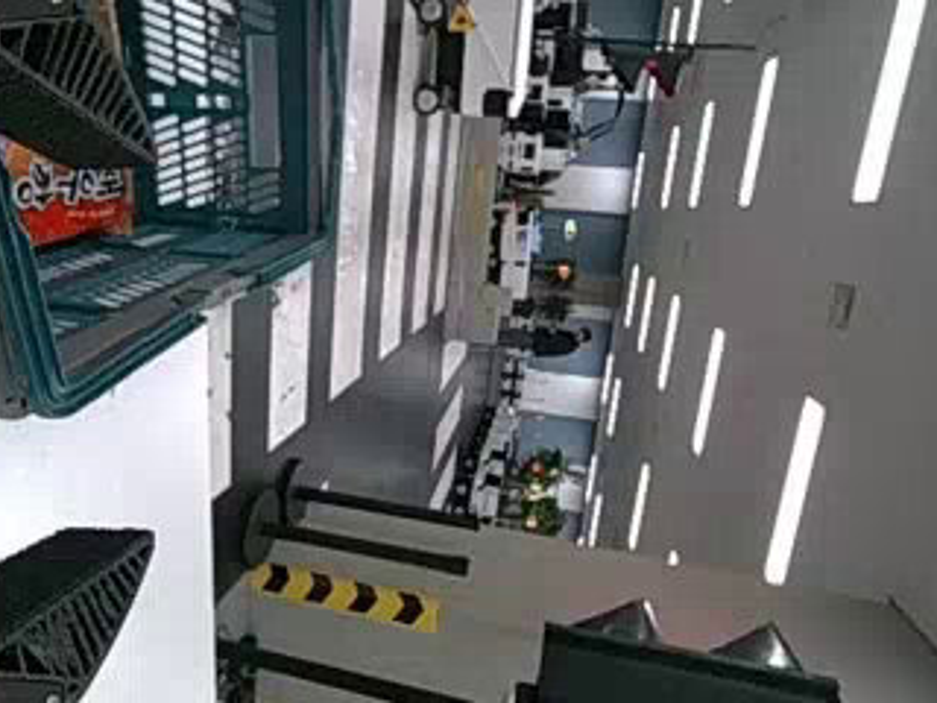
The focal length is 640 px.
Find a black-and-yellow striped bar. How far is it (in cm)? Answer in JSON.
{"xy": [390, 607], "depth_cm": 250.8}
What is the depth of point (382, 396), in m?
4.506
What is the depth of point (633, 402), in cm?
1001.1
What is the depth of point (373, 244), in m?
3.759
